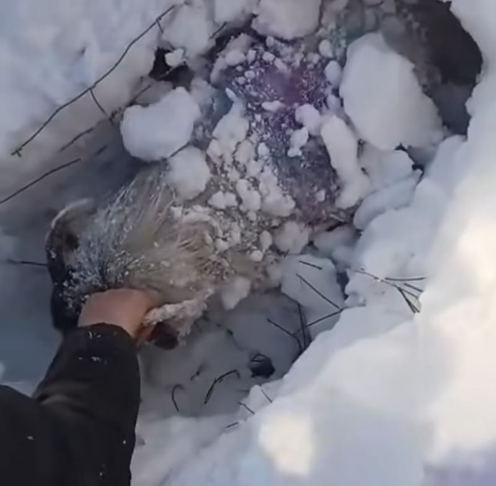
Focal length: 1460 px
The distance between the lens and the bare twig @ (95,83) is 6.8 ft.
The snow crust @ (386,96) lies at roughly 6.9 ft from the camera.
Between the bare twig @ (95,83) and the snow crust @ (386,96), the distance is 1.4 ft.
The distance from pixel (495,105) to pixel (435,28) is 0.8 ft.
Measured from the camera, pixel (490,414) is 6.0 ft away.
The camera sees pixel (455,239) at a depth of 6.3 ft.
